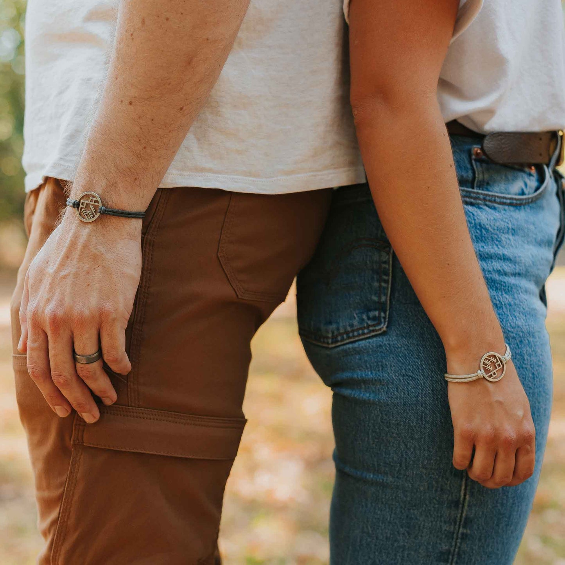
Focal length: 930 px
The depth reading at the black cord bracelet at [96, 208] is 81.1 centimetres.
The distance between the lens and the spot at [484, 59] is 91.2 centimetres.
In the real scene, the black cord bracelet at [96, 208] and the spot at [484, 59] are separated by 40.6 centimetres, point to point.
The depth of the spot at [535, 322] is 92.0 centimetres.
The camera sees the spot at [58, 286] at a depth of 81.0 centimetres.
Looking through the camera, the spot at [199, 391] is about 88.3 centimetres away.
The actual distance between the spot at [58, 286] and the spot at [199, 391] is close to 17.1 centimetres.
